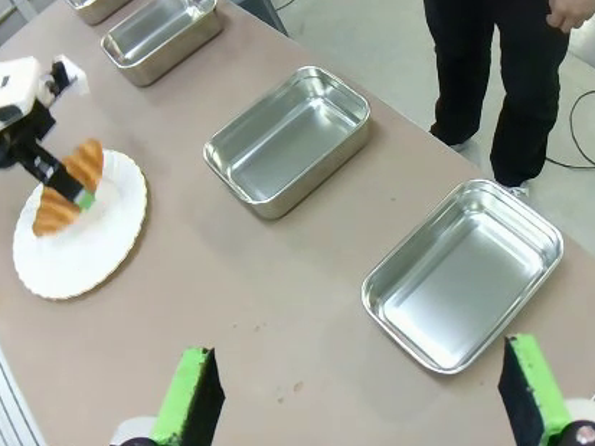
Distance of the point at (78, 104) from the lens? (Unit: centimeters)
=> 80.5 cm
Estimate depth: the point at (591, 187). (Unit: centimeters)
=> 142.0 cm
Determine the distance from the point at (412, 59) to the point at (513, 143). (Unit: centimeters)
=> 70.3 cm
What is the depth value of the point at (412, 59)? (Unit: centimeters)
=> 183.0 cm
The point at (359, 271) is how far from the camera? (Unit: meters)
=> 0.552 m
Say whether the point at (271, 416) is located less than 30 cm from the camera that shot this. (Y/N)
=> N
